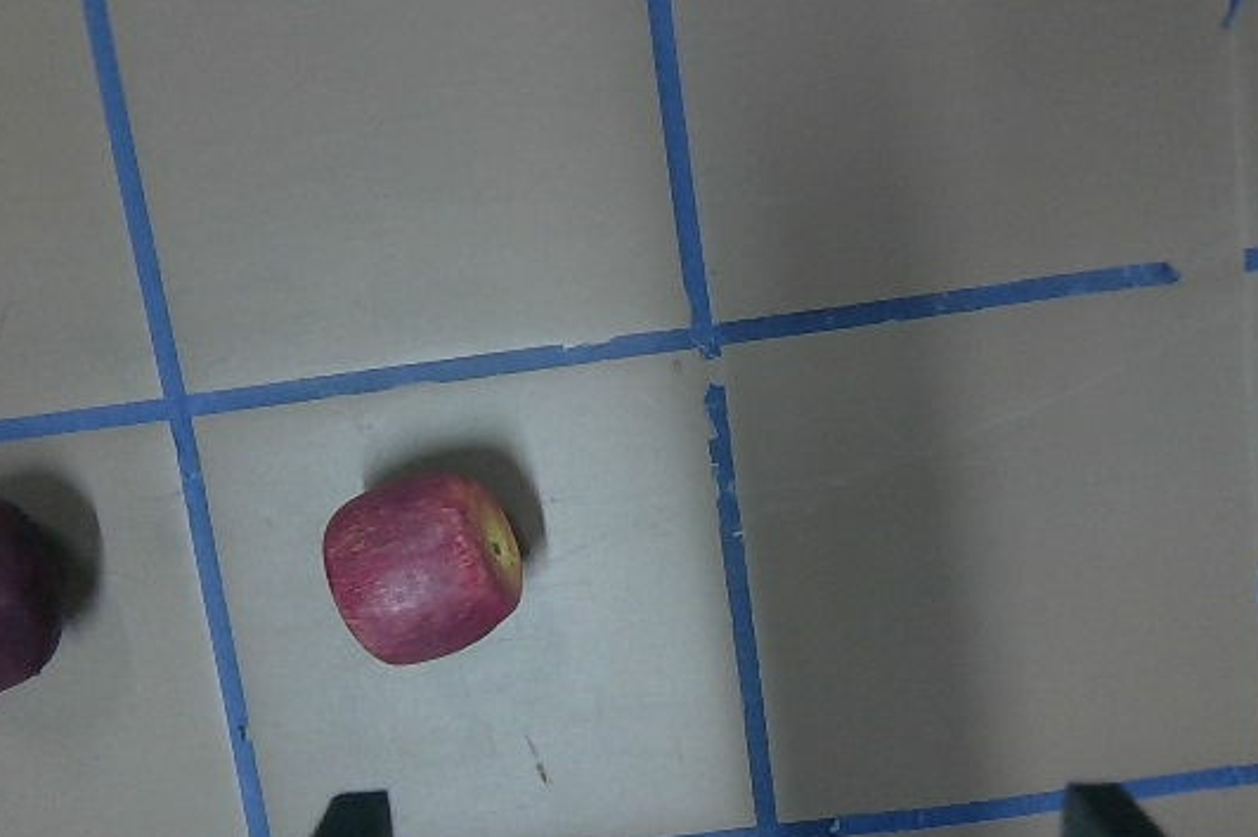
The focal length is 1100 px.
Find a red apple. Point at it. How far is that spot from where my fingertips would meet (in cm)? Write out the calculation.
Where the fingertips would meet: at (720, 811), depth ≈ 16.0 cm
Red apple: at (422, 554), depth ≈ 43.5 cm
Forward = object depth − fingertip depth = 43.5 − 16.0 = 27.5 cm
Right of the fingertips ≈ -9.7 cm
Down from the fingertips ≈ -0.3 cm
Total distance = √(forward² + right² + down²) = √(27.5² + (-9.7)² + (-0.3)²) = 29.2 cm
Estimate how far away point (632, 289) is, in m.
0.48
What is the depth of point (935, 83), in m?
0.47
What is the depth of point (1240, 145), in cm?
46.7
